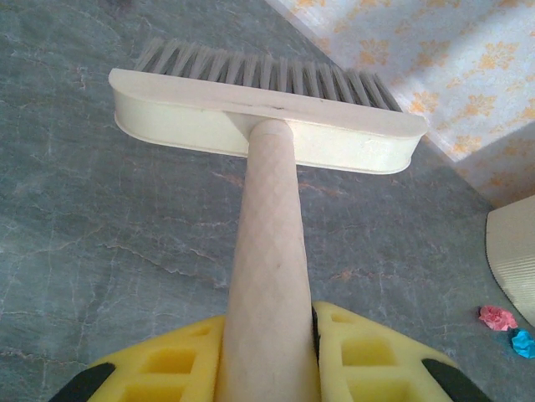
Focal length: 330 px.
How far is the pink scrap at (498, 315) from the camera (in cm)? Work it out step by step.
Real size ≈ 3.7 cm
Edge pixels: (498, 307), (498, 330)
Apparent size = 330 − 307 = 23 px
Distance = focal length × real size / apparent size = 330 × 3.7 / 23 = 53.1 cm
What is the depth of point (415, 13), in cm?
48.5
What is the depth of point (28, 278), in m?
0.20
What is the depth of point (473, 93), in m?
0.57
